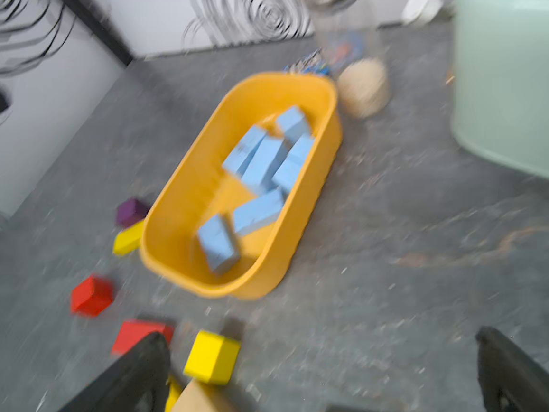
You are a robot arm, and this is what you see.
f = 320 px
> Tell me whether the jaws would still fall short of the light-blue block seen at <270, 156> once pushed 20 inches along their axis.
no
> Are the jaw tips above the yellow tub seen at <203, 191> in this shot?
no
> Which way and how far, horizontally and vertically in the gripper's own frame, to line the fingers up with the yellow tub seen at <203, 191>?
left 15.1 centimetres, down 12.0 centimetres
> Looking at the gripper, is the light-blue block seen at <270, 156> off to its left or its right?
left
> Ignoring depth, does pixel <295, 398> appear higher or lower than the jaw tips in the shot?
lower
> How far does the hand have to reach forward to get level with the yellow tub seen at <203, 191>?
~27.9 centimetres
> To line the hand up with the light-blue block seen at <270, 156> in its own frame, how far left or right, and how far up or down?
left 6.3 centimetres, down 7.2 centimetres
